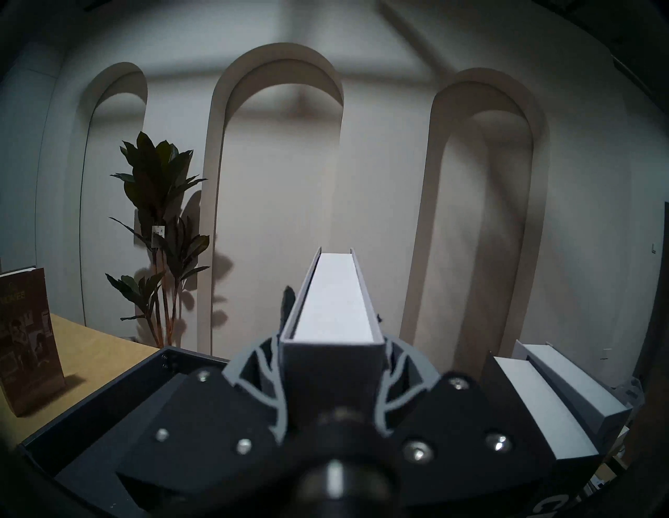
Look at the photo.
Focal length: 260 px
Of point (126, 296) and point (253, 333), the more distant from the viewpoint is point (253, 333).
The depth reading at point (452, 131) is 5.0 ft.
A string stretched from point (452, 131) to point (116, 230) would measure 8.1 ft.
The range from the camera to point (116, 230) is 5.6 ft.
